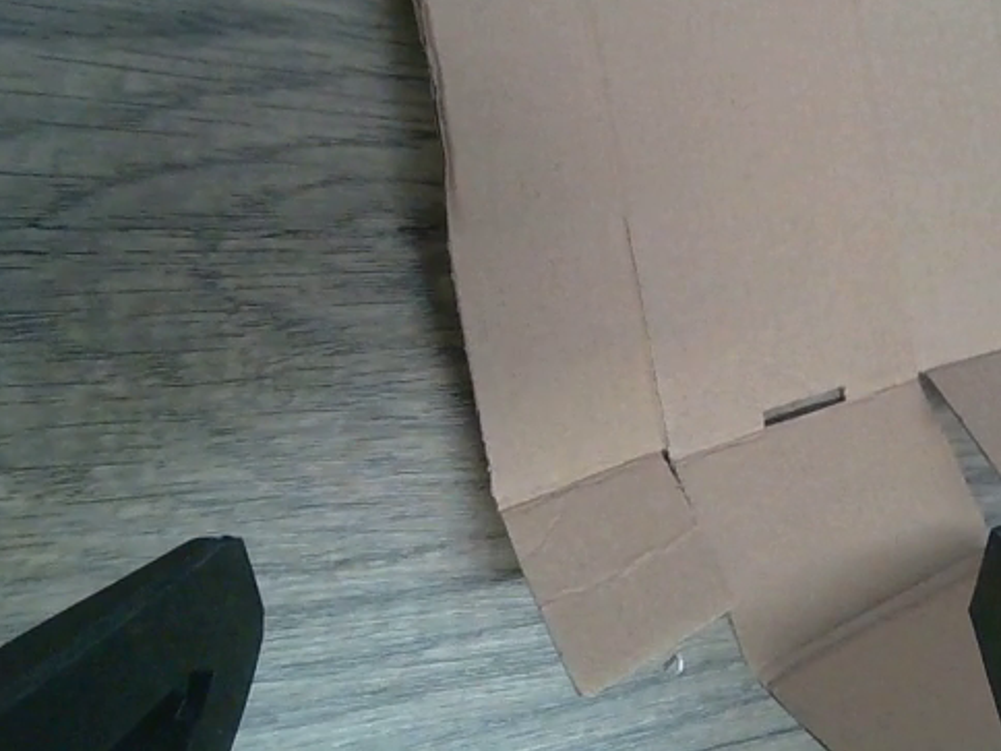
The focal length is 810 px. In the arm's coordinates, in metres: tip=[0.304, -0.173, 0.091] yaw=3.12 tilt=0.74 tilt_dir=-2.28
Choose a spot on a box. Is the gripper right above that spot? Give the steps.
Box: pixel (844, 87)
Where the gripper would land: (419, 497)
Error right in the image ≈ 0.124 m
Error up in the image ≈ 0.108 m
Image right, in the arm's axes = (cos(yaw), sin(yaw)) = (cos(3.12), sin(3.12)) = (-1.000, 0.022)
Image up, in the arm's axes = (-sin(yaw), cos(yaw)) = (-0.022, -1.000)
Move = error right × image right + error up × image up = 0.124 × (-1.000, 0.022) + 0.108 × (-0.022, -1.000) = (-0.126, -0.105) m
Target = tip + move = (0.304, -0.173) + (-0.126, -0.105) = (0.178, -0.278) m
Distance to move = √((-0.126)² + (-0.105)²) = 0.164 m
Lined up (within 0.02 m)? 0.164 ≥ 0.02, so no
